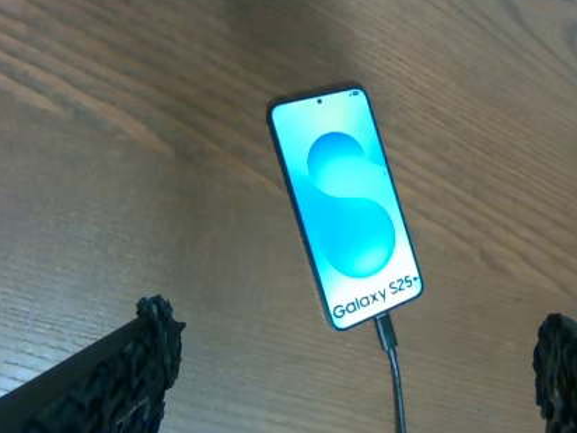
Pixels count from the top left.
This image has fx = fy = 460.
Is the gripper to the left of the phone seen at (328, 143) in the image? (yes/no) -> no
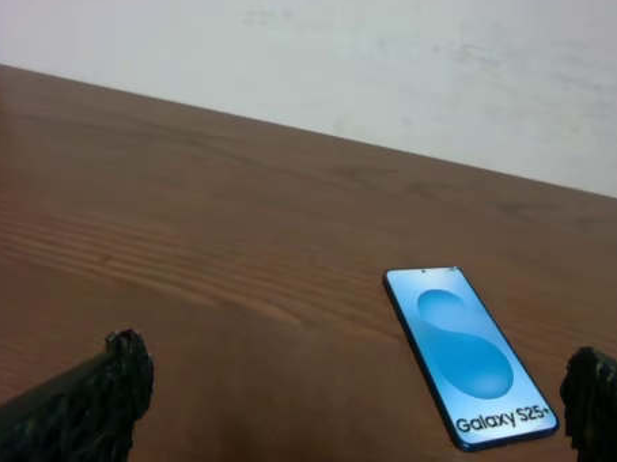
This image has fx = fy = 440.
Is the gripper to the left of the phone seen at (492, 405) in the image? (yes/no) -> yes
